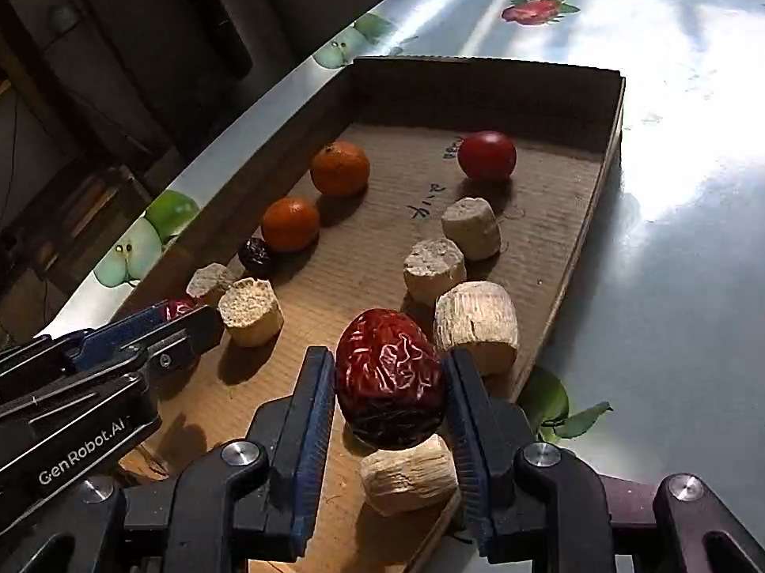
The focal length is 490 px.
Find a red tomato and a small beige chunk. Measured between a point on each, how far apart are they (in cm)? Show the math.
Red tomato: pixel (490, 154), depth: about 24.7 cm
Small beige chunk: pixel (476, 318), depth: about 17.5 cm
Offset in the image plane: about 7.6 cm
Depth offset = 24.7 - 17.5 = 7.2 cm
Straight-line distance = sqrt(offset in the image plane^2 + depth offset^2) = sqrt(7.6^2 + 7.2^2) = 10.5 cm
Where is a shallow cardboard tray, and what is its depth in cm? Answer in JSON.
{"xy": [406, 111], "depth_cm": 34.2}
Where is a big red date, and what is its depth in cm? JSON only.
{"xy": [388, 364], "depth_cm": 11.2}
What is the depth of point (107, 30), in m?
1.574
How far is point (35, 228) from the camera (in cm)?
118.8
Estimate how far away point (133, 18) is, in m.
1.616
